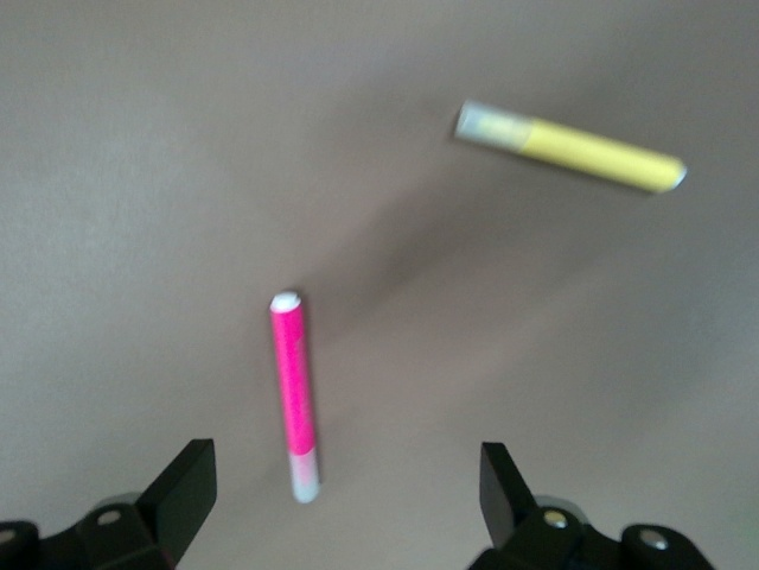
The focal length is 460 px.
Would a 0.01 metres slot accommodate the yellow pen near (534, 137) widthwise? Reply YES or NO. NO.
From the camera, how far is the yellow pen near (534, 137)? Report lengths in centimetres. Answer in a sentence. Relative to the camera, the yellow pen near (534, 137) sits at a depth of 23.6 centimetres.
